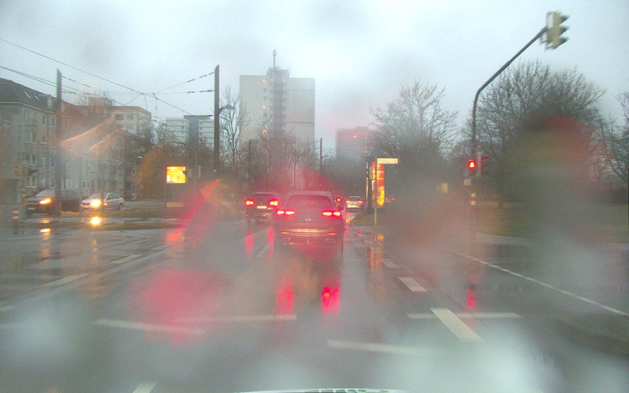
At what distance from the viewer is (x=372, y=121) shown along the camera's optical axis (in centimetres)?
2611

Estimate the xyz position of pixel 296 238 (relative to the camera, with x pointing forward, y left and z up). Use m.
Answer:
(12.96, 0.56, -1.05)

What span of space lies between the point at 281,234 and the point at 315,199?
117 cm

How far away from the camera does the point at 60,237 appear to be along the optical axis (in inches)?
841

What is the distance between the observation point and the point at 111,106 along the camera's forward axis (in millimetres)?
36562

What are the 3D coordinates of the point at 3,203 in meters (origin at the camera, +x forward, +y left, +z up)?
(20.61, 12.31, -0.38)

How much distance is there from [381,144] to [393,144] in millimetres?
617

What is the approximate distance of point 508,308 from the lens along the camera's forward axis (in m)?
7.33

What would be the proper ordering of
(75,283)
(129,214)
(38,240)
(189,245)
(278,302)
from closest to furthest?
(75,283), (278,302), (38,240), (189,245), (129,214)

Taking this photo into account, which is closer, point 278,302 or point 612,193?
point 278,302

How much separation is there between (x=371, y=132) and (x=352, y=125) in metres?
0.99

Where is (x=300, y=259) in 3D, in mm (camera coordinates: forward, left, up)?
(12943, 468, -1545)

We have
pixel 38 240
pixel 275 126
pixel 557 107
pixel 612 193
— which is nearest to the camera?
pixel 38 240

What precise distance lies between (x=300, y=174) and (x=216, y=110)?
1898 centimetres

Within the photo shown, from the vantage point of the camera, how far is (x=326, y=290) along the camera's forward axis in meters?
12.8

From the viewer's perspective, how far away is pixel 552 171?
4419 centimetres

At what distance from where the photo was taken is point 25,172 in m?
28.3

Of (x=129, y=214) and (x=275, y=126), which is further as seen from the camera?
(x=275, y=126)

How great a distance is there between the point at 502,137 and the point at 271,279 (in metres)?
37.1

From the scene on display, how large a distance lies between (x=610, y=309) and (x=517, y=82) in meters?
41.0

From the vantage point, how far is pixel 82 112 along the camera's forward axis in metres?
34.0

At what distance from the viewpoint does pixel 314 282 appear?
12.9 m

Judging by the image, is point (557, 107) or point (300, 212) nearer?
point (300, 212)
